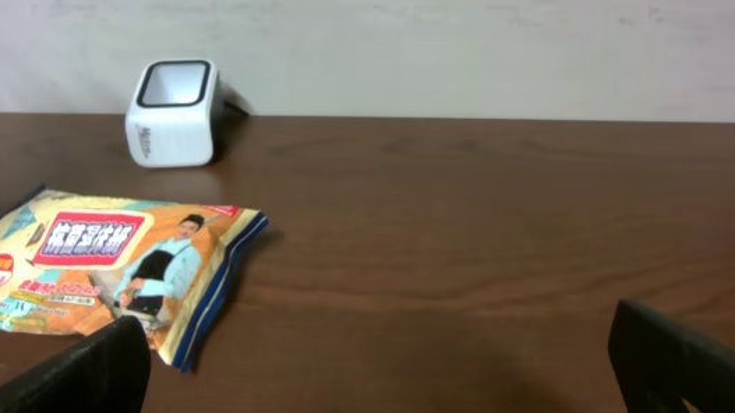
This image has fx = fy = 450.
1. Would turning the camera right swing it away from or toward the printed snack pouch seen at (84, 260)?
away from
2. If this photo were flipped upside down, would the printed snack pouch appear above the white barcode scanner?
yes
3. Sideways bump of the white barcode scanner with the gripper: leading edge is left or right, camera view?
left
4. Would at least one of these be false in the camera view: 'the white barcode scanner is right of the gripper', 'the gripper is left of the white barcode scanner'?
yes
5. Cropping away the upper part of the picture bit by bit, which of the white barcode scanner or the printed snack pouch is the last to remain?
the printed snack pouch
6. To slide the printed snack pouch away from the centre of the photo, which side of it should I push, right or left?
right
